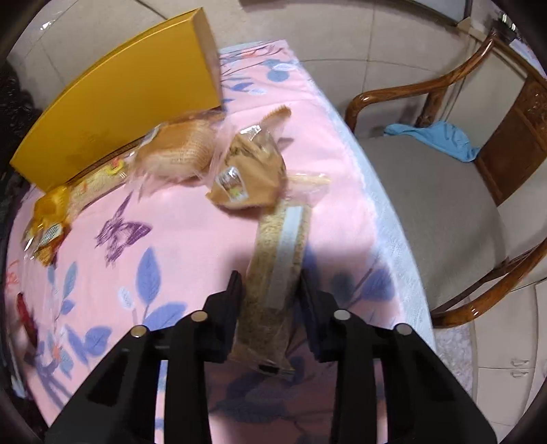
How much distance separates the camera from the spot at (227, 216)? I need it in inches. Answer: The range from the camera to the spot at (227, 216) is 6.0in.
What's the spatial distance between the spot at (227, 216) and the spot at (242, 63)? I need it in inches. Answer: Measured in 3D, the distance from the spot at (227, 216) to the spot at (242, 63) is 11.4in.
How far back from the lens is the spot at (242, 63)? I need it in inches. Answer: The depth at the spot at (242, 63) is 10.8in.
please estimate depth for the spot at (409, 281)
I need it in inches. Answer: The distance between the lens and the spot at (409, 281) is 4.6in.
